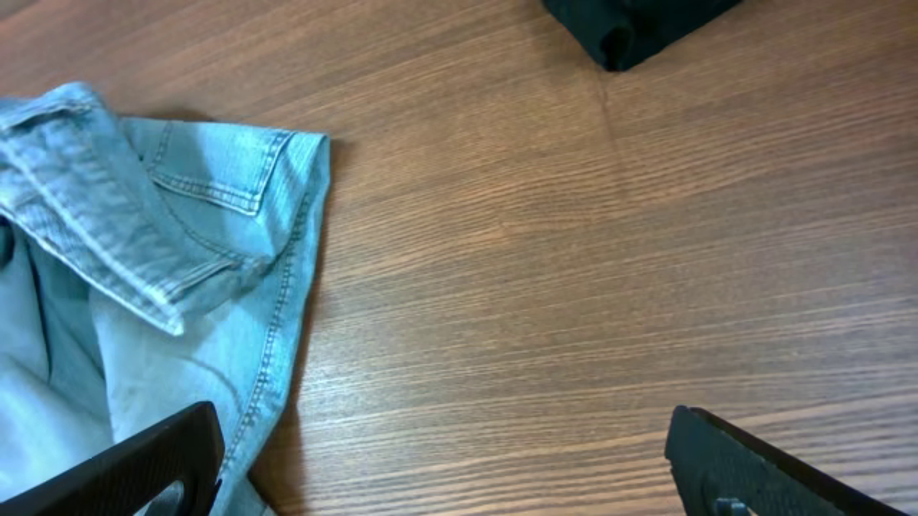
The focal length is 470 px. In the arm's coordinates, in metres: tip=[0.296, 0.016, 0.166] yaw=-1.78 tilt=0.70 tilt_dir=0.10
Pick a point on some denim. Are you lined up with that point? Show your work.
Denim: at (161, 212)
Spot straight below the gripper: (534, 387)
Gap right in the picture ≈ -0.253 m
Gap up in the picture ≈ 0.115 m
Picture right, in the arm's axes = (cos(yaw), sin(yaw)) = (cos(-1.78), sin(-1.78)) = (-0.208, -0.978)
Picture up, in the arm's axes = (-sin(yaw), cos(yaw)) = (0.978, -0.208)
Move = gap right · picture right + gap up · picture up = -0.253 · (-0.208, -0.978) + 0.115 · (0.978, -0.208) = (0.165, 0.224) m
Target = tip + move = (0.296, 0.016) + (0.165, 0.224) = (0.461, 0.240) m
Distance to move = √(0.165² + 0.224²) = 0.278 m
Lined up (within 0.02 m)? 0.278 ≥ 0.02, so no
